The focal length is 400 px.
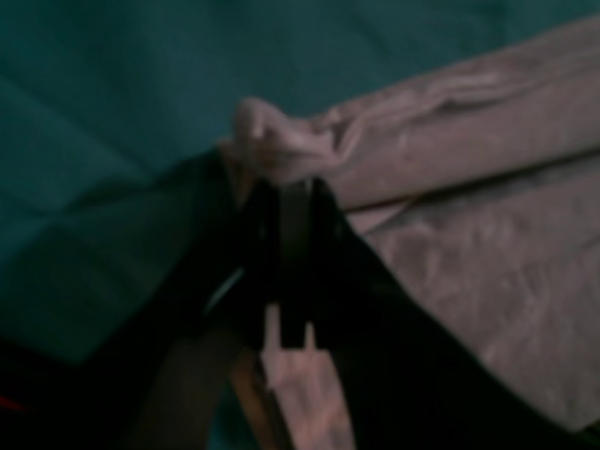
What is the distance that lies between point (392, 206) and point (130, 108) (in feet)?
0.332

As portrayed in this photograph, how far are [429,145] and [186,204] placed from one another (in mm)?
94

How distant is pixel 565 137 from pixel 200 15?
153 mm

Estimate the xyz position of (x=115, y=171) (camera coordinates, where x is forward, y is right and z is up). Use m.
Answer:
(0.136, -0.064, 0.018)

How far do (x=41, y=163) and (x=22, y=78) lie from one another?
2.7cm

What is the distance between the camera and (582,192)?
0.180 metres

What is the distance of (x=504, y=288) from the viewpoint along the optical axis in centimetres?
18.0

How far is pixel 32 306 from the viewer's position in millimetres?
137

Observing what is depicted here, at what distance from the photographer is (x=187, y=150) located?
0.140 m

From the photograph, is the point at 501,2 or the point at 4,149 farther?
the point at 501,2

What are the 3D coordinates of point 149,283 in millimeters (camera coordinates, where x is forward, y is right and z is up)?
(146, -57, -22)

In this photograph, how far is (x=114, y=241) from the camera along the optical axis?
0.459 ft

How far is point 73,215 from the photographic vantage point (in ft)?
0.442

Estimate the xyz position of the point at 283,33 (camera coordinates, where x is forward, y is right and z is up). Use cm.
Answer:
(14.1, -0.6, 6.7)

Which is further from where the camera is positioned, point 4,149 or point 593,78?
point 593,78

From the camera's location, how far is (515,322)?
0.187 meters

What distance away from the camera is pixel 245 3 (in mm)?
136

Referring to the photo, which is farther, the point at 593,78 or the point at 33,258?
the point at 593,78

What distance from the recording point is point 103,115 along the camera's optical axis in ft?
0.431

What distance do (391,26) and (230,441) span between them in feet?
0.590
